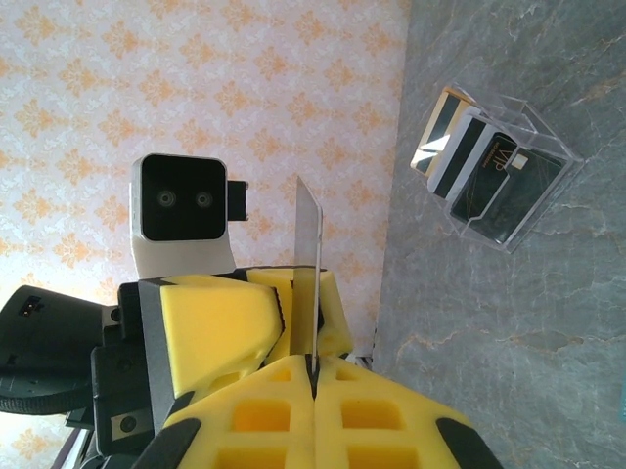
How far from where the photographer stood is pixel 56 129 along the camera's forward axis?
0.61 metres

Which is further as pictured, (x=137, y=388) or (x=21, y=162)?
(x=21, y=162)

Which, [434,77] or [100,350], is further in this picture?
[434,77]

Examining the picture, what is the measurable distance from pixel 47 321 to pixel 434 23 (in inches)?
22.25

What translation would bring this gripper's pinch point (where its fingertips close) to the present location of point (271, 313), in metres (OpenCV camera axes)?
(-0.013, -0.012, 0.016)

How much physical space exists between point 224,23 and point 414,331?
0.58m

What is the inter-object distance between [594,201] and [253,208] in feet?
1.71

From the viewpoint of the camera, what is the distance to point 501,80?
38.1 cm

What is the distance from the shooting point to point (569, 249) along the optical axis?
0.943 ft

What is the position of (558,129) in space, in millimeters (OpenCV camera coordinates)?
(195, -82, 305)

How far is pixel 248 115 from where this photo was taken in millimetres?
671

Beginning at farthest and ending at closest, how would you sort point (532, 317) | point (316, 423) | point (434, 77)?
point (434, 77) > point (532, 317) > point (316, 423)

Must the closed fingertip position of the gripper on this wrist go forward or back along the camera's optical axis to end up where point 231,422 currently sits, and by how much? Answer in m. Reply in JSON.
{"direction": "back", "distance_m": 0.028}

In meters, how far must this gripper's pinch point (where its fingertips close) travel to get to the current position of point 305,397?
0.02

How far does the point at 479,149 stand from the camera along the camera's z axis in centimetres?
33.0

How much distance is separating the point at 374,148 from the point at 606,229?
48.5 cm

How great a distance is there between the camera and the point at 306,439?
57mm

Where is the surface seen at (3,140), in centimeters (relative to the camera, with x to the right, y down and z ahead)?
(-49.4, -14.4, 59.7)

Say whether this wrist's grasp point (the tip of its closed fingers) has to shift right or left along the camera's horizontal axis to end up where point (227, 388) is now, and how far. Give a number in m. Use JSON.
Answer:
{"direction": "left", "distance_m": 0.018}

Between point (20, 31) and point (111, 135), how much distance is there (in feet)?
0.64

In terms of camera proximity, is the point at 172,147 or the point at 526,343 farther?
the point at 172,147

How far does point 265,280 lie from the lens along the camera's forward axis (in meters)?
0.15

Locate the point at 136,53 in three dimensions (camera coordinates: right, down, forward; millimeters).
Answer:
(-298, -294, 625)

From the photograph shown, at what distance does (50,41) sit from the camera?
0.59m

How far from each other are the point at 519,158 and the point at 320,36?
1.640 feet

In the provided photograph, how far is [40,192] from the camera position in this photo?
2.025ft

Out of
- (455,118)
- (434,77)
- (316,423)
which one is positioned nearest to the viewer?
(316,423)
